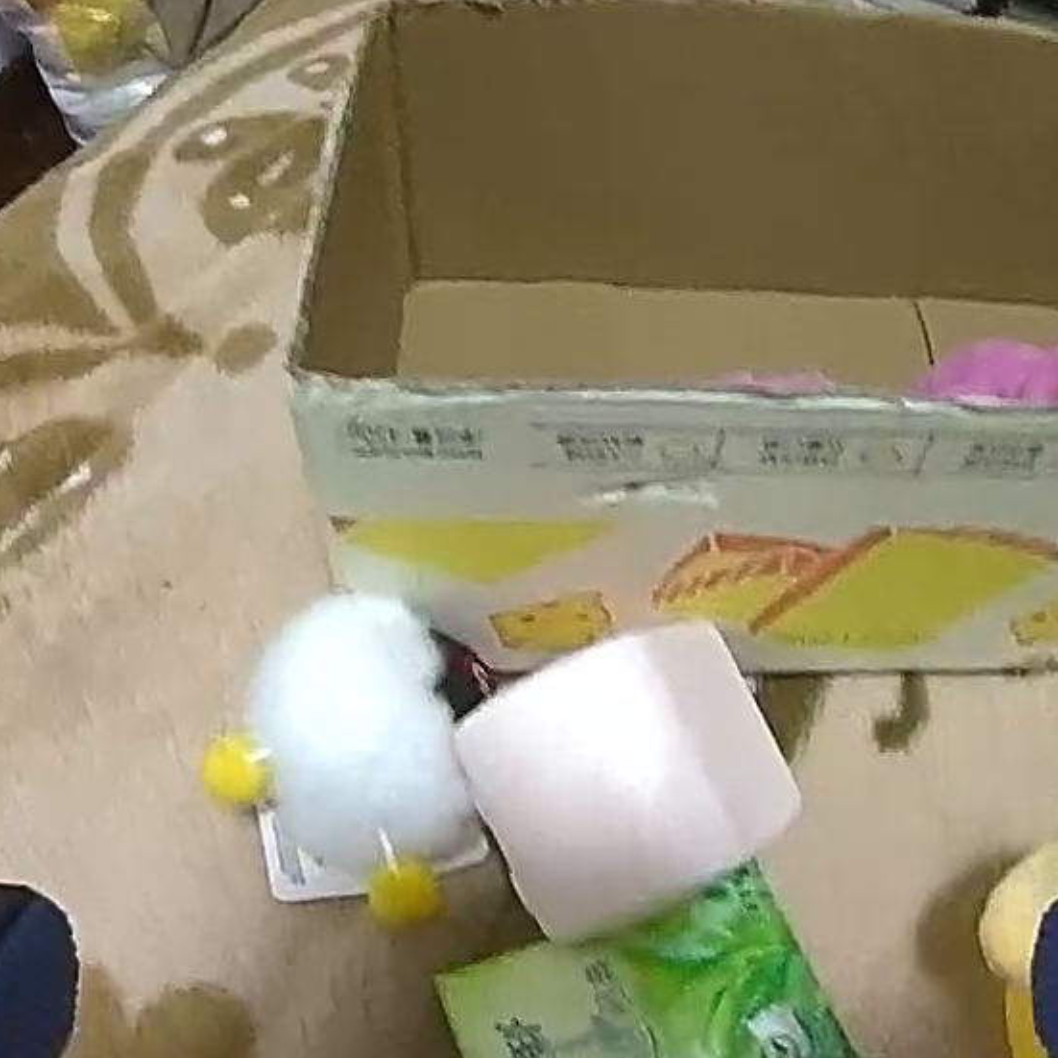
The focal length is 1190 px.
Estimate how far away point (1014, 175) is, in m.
0.333
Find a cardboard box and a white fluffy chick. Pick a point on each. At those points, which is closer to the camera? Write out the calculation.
Cardboard box: pixel (588, 212), depth ≈ 35.2 cm
White fluffy chick: pixel (342, 742), depth ≈ 24.0 cm
Depths: 24.0 < 35.2
Closer to the camera: white fluffy chick
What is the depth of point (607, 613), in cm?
27.6
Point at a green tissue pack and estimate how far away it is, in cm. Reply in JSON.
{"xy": [621, 1045], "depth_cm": 22.3}
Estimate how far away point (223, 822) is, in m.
0.279
